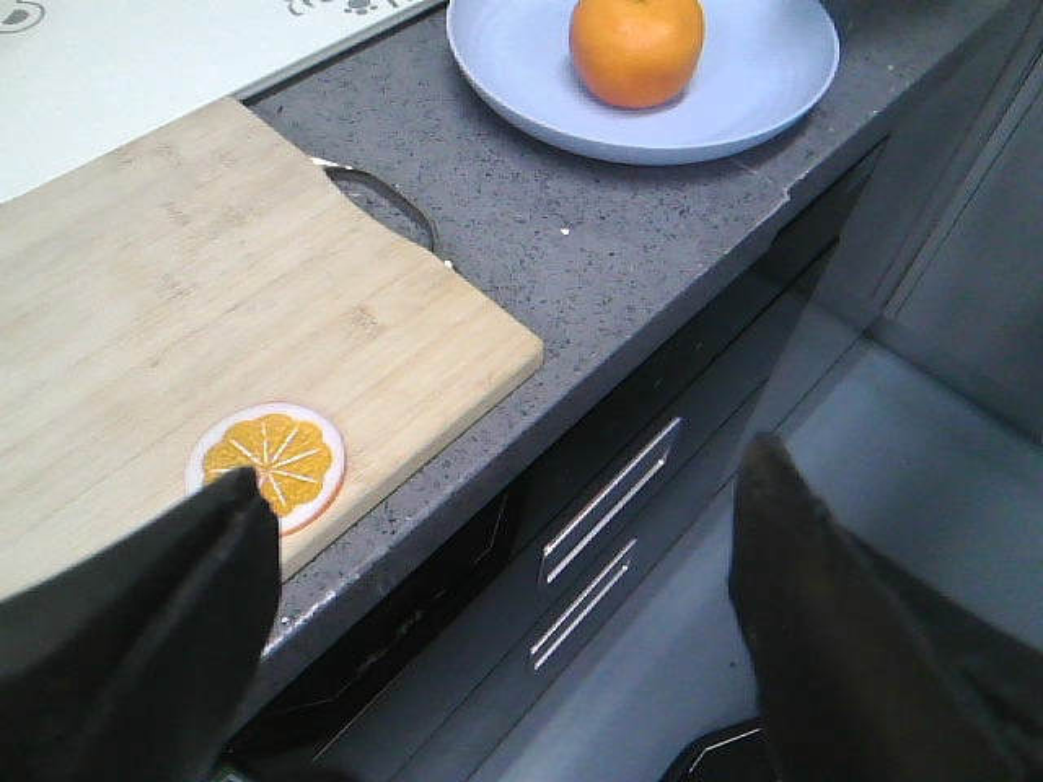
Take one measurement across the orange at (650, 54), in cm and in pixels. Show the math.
Physical span ~ 6.7 cm
Edges: (572, 54), (698, 54)
Span in the image = 698 - 572 = 126 px
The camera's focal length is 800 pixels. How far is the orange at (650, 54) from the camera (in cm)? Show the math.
Distance = focal length * physical span / span in the image = 800 * 6.7 / 126 = 42.5 cm
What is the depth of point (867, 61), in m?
0.502
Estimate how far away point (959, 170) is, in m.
1.039
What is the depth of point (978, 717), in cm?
6.6
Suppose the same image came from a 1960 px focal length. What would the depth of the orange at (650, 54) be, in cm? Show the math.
Distance = focal length * physical span / span in the image = 1960 * 6.7 / 126 = 104.2 cm
